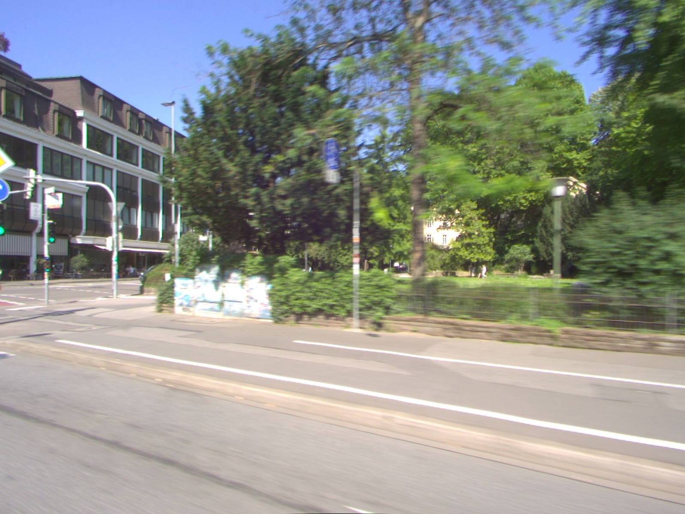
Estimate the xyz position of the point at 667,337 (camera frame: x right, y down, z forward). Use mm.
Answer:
(5187, 1230, 6771)

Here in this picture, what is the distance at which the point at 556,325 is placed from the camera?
24.9ft

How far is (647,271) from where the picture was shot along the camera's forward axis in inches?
279

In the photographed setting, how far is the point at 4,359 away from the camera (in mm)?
6938

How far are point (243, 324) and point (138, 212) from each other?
1644 inches

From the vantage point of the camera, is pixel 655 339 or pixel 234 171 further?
pixel 234 171

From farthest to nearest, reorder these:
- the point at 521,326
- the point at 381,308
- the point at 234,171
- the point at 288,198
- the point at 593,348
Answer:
the point at 288,198 → the point at 234,171 → the point at 381,308 → the point at 521,326 → the point at 593,348

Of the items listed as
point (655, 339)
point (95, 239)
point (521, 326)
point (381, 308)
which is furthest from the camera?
point (95, 239)

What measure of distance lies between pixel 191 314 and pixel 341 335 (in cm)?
577

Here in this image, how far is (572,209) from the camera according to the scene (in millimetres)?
57835

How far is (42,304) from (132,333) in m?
9.87

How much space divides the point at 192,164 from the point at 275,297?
143 inches

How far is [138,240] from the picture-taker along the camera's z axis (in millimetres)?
44094

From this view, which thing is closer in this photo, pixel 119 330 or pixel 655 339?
pixel 655 339

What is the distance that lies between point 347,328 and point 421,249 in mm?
2470

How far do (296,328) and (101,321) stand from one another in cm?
551

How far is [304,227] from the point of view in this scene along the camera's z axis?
11.1 m

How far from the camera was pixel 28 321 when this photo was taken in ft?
36.0

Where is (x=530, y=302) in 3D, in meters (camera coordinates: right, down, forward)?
(3.74, 0.87, 8.40)

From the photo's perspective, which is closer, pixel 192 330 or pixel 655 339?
pixel 655 339

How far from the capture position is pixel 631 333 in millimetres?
7002

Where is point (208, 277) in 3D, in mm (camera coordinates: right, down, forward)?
(-3821, 557, 11886)

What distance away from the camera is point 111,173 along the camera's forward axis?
139ft
